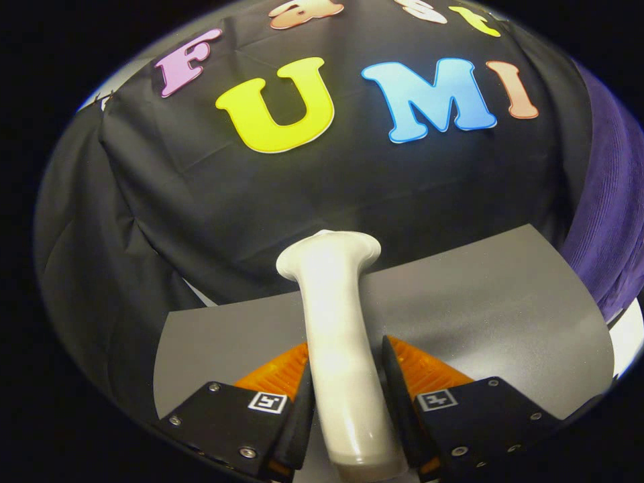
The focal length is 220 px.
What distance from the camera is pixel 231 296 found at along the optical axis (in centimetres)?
74.5

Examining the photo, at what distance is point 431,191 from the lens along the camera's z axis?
0.56 meters

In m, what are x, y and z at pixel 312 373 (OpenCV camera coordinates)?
(-0.008, 0.086, 0.105)

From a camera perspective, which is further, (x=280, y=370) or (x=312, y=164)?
(x=312, y=164)

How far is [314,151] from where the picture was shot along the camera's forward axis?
0.51 metres

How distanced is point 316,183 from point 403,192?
24.1cm

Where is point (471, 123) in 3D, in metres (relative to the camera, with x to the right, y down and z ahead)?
(0.405, -0.396, 0.426)

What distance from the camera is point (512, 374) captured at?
7.7cm

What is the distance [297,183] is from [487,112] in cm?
61.5

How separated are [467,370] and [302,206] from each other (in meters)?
0.55

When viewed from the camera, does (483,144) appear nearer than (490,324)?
No

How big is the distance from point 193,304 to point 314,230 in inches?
20.82

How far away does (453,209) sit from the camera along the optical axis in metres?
0.59

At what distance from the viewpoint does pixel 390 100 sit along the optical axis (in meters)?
0.42

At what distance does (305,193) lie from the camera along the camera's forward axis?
1.861 feet

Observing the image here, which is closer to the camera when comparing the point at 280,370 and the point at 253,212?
the point at 280,370

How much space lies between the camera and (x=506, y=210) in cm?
57.1
